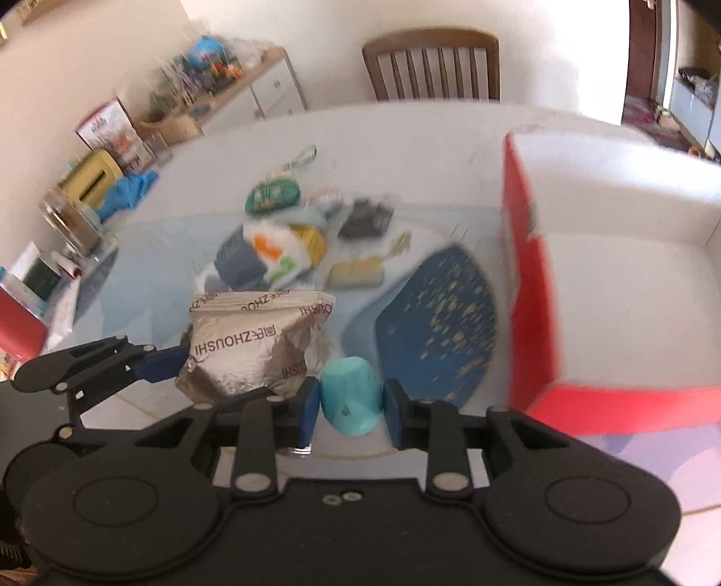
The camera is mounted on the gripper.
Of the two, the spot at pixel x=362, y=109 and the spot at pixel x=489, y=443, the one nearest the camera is the spot at pixel x=489, y=443.
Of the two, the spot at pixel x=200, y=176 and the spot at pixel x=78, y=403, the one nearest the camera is the spot at pixel x=78, y=403.
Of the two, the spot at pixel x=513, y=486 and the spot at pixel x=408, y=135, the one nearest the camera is the spot at pixel x=513, y=486.
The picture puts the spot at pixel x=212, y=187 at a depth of 519 millimetres.
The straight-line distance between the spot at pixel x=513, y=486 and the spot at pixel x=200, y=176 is 670 millimetres.
